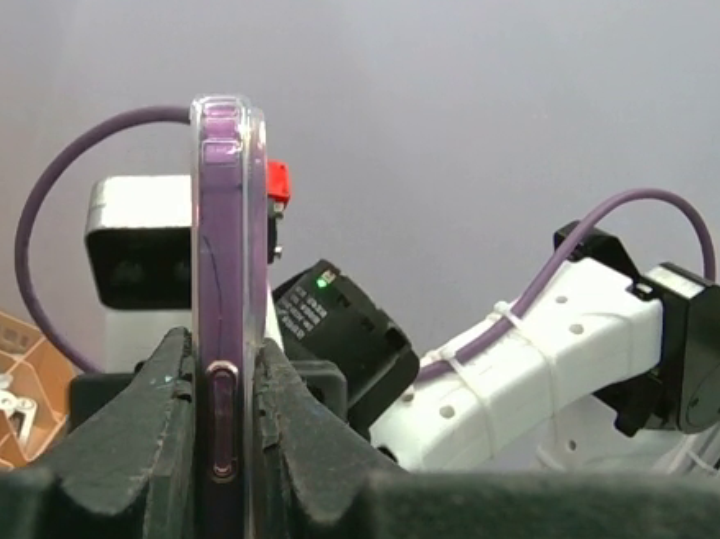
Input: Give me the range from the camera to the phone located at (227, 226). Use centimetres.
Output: Approximately 11.5 cm.
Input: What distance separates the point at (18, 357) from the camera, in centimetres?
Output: Roughly 68.0 cm from the viewpoint.
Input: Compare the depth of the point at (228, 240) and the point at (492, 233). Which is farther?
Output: The point at (492, 233) sits farther back.
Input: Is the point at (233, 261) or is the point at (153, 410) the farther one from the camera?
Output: The point at (233, 261) sits farther back.
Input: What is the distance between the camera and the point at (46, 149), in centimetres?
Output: The point at (46, 149) sits about 71.5 cm away.
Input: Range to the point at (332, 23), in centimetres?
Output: Close to 70.5 cm.
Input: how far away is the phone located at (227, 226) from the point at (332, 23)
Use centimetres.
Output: That's roughly 63.5 cm.
